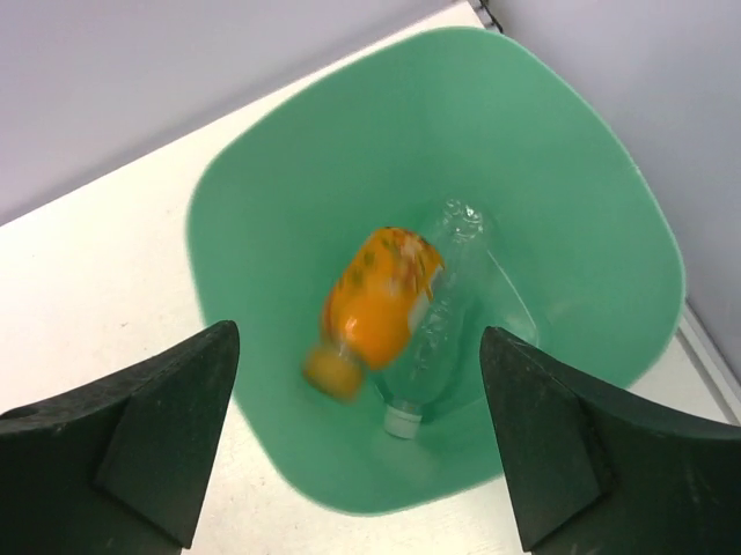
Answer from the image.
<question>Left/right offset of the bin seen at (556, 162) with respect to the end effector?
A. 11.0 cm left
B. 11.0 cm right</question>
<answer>B</answer>
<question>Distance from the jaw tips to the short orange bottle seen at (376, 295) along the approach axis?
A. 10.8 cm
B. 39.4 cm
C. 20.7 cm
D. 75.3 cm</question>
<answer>A</answer>
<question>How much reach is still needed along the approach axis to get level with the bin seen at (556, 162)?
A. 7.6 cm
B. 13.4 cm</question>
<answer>B</answer>
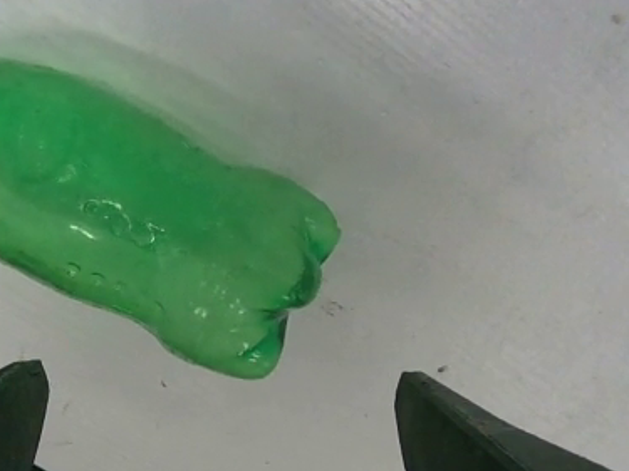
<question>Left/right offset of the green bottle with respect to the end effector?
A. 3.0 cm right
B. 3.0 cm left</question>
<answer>B</answer>
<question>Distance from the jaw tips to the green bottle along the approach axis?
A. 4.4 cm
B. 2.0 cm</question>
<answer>A</answer>
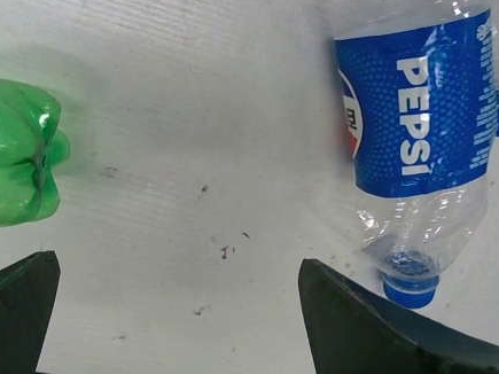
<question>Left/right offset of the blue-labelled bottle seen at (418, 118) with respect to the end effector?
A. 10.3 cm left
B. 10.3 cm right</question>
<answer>B</answer>
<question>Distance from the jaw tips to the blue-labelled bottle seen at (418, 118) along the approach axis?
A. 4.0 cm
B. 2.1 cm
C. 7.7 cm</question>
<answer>C</answer>
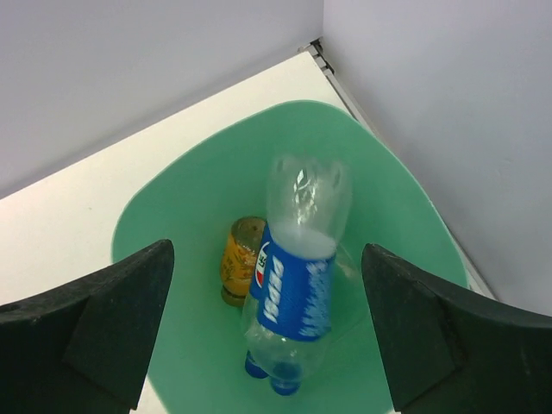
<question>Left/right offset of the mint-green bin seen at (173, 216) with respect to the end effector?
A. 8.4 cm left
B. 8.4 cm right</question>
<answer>A</answer>
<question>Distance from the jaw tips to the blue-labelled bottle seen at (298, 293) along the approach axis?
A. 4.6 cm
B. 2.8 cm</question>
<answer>A</answer>
